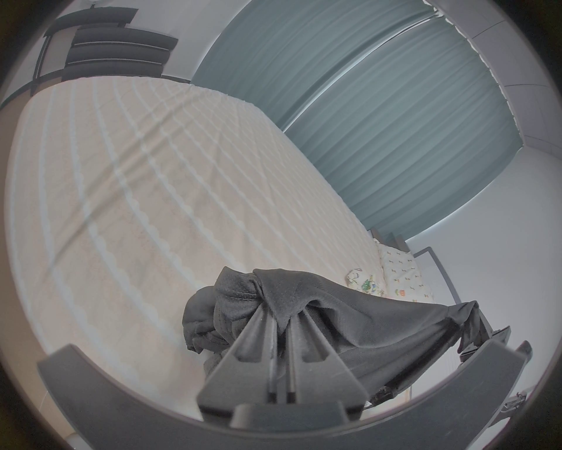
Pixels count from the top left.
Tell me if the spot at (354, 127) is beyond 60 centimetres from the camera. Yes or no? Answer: Yes.
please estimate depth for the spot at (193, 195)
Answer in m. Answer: The range from the camera to the spot at (193, 195) is 0.280 metres.
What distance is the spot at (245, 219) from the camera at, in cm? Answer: The range from the camera to the spot at (245, 219) is 34.6 centimetres.
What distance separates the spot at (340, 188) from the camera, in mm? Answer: From the lens, the spot at (340, 188) is about 1489 millimetres away.
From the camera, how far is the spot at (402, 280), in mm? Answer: From the viewpoint of this photo, the spot at (402, 280) is 874 millimetres away.
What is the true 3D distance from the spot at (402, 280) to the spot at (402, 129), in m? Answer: The vector from the spot at (402, 280) to the spot at (402, 129) has a length of 1.292 metres.
